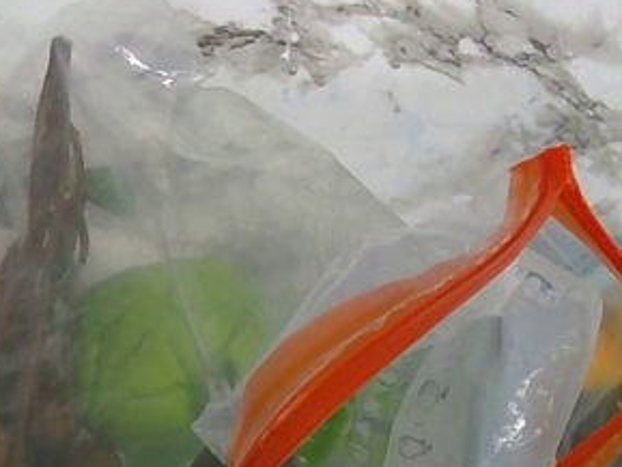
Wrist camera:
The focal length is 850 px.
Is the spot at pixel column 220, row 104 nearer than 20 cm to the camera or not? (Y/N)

N

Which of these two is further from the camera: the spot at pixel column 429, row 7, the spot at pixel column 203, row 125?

the spot at pixel column 429, row 7

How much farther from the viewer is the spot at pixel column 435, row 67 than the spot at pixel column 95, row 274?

~12.0 cm

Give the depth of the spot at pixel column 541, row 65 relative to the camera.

~48.4 cm

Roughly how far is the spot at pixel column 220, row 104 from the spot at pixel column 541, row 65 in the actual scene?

~20.2 cm

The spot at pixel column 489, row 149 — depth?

~46.0 cm

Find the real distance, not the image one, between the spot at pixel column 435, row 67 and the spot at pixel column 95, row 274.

~21.3 cm

